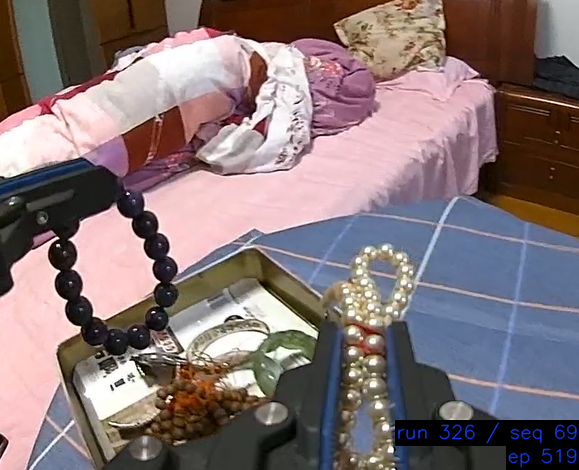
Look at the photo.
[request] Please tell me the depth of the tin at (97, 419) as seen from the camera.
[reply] 27.0 cm
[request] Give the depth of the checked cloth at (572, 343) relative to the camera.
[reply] 25.8 cm
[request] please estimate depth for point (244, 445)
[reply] 7.1 cm
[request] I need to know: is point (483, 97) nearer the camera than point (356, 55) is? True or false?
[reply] true
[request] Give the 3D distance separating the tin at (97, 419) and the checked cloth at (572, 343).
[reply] 37.3 cm
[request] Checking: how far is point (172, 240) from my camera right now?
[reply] 76.2 cm
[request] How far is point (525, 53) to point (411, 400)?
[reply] 167.6 cm
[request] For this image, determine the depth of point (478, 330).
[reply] 29.5 cm
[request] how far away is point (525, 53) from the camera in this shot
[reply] 130.1 cm
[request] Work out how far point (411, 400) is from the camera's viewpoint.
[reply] 8.1 cm
